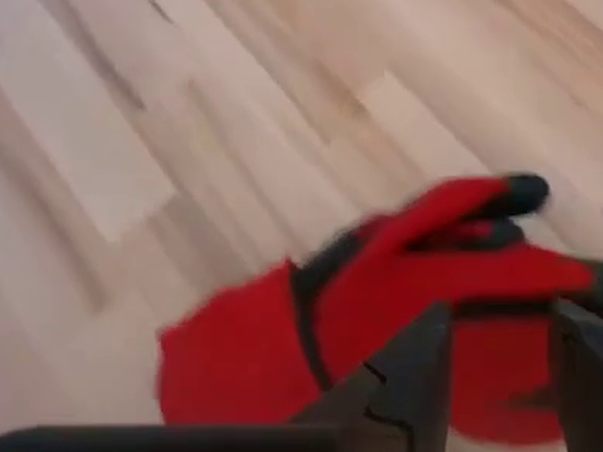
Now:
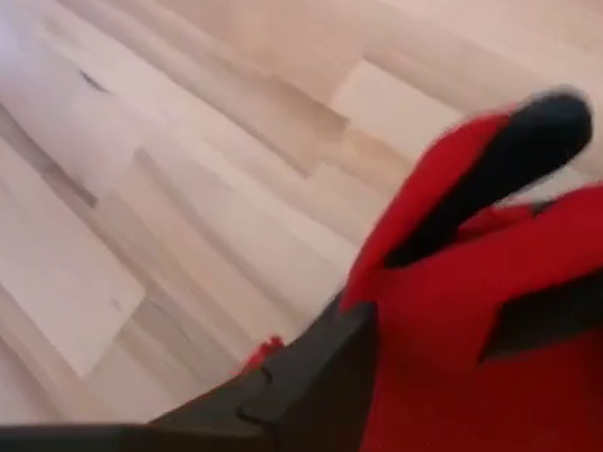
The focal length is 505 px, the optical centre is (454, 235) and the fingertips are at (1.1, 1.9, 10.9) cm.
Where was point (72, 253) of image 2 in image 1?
[114, 142]
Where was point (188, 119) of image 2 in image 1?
[238, 68]
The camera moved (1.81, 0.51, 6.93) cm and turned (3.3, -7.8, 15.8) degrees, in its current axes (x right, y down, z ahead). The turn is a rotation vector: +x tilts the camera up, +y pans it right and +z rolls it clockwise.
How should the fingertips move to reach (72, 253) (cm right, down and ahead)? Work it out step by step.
Same point in image 1: (114, 142)
Lens distortion: small
Corrected for the turn = (114, 142) rotated by (-3.3, 7.8, -15.8) degrees = (199, 257)
Disparity in x = 199 − 72 = 127 px
Pixels from centre = 199 − 454 = -255 px
Depth = (focal length × move right − pixels from centre × move ahead) ÷ disparity = (505 × 1.81 − (-255) × 6.93) ÷ 127 = (914.05 − (-1767.15)) ÷ 127 = 2681.2 ÷ 127 = 21.1 cm
Right of the camera ≈ -16.2 cm
Down from the camera ≈ 0.7 cm
From the fingertips = (right, down, depth) − fingertips = (-16.2, 0.7, 21.1) − (1.1, 1.9, 10.9) = (-17.3, -1.2, 10.2) cm
Between the fingers? no
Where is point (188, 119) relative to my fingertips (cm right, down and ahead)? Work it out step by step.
Same point in image 1: (238, 68)
Lens distortion: small
Corrected for the turn = (238, 68) rotated by (-3.3, 7.8, -15.8) degrees = (286, 158)
Disparity in x = 286 − 188 = 98 px
Pixels from centre = 286 − 454 = -168 px
Depth = (focal length × move right − pixels from centre × move ahead) ÷ disparity = (505 × 1.81 − (-168) × 6.93) ÷ 98 = (914.05 − (-1164.24)) ÷ 98 = 2078.29 ÷ 98 = 21.2 cm
Right of the camera = (x − centre x) × depth ÷ focal length = (188 − 454) × 21.2 ÷ 505 = -11.2 cm
Down from the camera = (y − centre y) × depth ÷ focal length = (119 − 235) × 21.2 ÷ 505 = -4.9 cm
From the fingertips = (right, down, depth) − fingertips = (-11.2, -4.9, 21.2) − (1.1, 1.9, 10.9) = (-12.3, -6.8, 10.3) cm
Between the fingers? no
